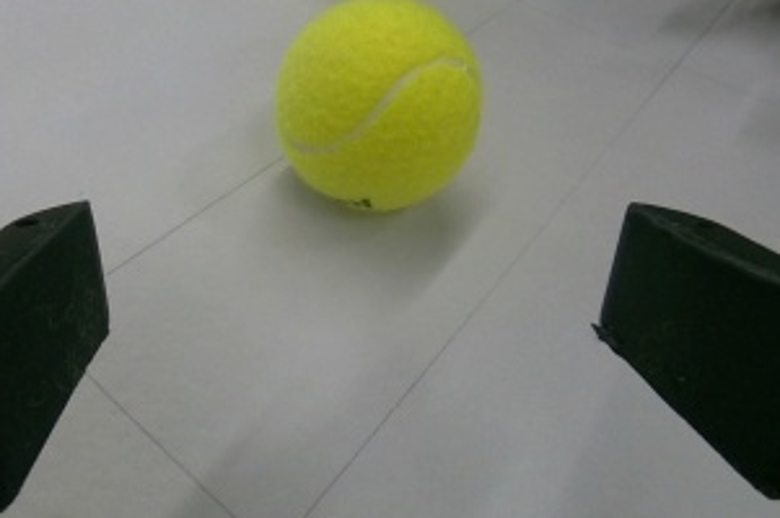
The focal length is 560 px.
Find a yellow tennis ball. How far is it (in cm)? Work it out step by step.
Location: (377, 84)
Edge pixels: (278, 103), (480, 103)
Apparent span = 480 − 278 = 202 px
Actual span ≈ 6.0 cm
Distance = focal length × actual span / apparent span = 560 × 6.0 / 202 = 16.6 cm
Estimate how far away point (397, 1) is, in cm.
16.4
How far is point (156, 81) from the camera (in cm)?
24.0
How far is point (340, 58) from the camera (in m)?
0.155
